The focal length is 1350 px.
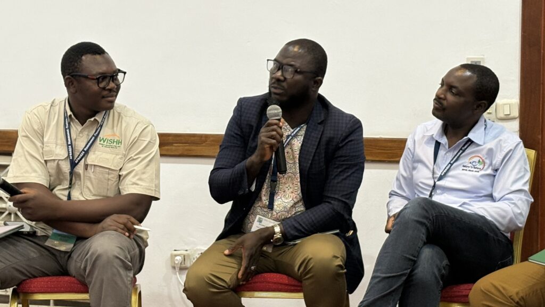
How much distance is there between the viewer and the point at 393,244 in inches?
211

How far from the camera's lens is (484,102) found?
6297 mm

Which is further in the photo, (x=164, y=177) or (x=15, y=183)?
(x=164, y=177)

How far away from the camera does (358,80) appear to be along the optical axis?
7598mm

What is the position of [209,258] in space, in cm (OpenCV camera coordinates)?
(-27, 45, 589)

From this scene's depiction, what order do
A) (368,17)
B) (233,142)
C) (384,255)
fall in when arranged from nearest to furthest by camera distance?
(384,255) → (233,142) → (368,17)

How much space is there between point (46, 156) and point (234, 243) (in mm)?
946

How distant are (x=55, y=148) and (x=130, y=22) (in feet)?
6.62

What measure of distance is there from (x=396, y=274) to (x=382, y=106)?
242 centimetres

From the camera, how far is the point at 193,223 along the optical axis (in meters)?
8.10

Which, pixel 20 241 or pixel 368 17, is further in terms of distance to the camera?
pixel 368 17

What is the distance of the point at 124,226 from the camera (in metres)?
5.84

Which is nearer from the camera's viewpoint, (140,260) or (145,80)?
(140,260)

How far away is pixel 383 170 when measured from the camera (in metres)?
7.65

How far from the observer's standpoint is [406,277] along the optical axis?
17.4ft

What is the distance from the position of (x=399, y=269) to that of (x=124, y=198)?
4.61 feet

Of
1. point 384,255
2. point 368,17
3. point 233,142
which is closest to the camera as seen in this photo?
point 384,255

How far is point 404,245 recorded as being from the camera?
5.33 meters

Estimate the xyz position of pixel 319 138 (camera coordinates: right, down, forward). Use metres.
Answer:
(0.21, -0.07, 6.15)

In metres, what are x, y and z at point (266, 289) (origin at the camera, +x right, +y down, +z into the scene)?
(-0.02, 0.58, 5.78)

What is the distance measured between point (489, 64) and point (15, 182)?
2659 mm

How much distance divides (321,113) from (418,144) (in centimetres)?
51

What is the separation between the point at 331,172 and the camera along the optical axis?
20.2 ft
